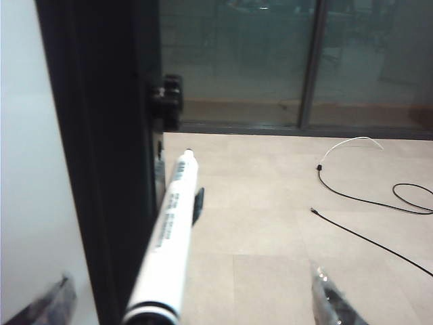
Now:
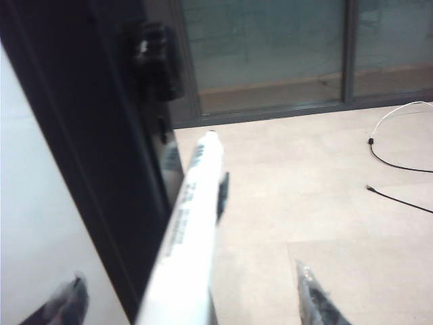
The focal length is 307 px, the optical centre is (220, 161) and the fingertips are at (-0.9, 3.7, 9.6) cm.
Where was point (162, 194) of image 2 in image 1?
[152, 200]
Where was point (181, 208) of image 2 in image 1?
[168, 213]
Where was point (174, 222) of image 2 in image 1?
[162, 222]
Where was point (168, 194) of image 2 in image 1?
[157, 200]
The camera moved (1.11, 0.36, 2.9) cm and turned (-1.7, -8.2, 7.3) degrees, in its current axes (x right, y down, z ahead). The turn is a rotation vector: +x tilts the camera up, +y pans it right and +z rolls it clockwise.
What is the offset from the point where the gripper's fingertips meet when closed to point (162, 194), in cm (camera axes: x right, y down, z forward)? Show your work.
Match in image 1: (152, 200)
Lens distortion: small
With the camera's turn undone = (152, 200) rotated by (1.7, 8.2, -7.3) degrees = (202, 195)
Parallax in x = 202 - 162 = 40 px
Pixels from centre = 202 - 220 = -18 px
Depth = (focal length × move right - pixels from centre × move ahead) / parallax = (307 × 1.11 - (-18) × 2.9) / 40 = (340.77 - (-52.2)) / 40 = 392.97 / 40 = 9.8 cm
Right of the camera = (x - centre x) × depth / focal length = (162 - 220) × 9.8 / 307 = -1.9 cm
Down from the camera = (y - centre y) × depth / focal length = (194 - 161) × 9.8 / 307 = 1.1 cm
Offset = (right, down, depth) - fingertips = (-1.9, 1.1, 9.8) - (-0.9, 3.7, 9.6) = (-1.0, -2.6, 0.2) cm
Between the fingers? no
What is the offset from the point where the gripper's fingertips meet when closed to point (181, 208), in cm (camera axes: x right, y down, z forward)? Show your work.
Match in image 1: (168, 213)
Lens distortion: small
With the camera's turn undone = (168, 213) rotated by (1.7, 8.2, -7.3) degrees = (219, 206)
Parallax in x = 219 - 181 = 38 px
Pixels from centre = 219 - 220 = -1 px
Depth = (focal length × move right - pixels from centre × move ahead) / parallax = (307 × 1.11 - (-1) × 2.9) / 38 = (340.77 - (-2.9)) / 38 = 343.67 / 38 = 9.0 cm
Right of the camera = (x - centre x) × depth / focal length = (181 - 220) × 9.0 / 307 = -1.1 cm
Down from the camera = (y - centre y) × depth / focal length = (208 - 161) × 9.0 / 307 = 1.4 cm
Offset = (right, down, depth) - fingertips = (-1.1, 1.4, 9.0) - (-0.9, 3.7, 9.6) = (-0.2, -2.3, -0.6) cm
Between the fingers? no
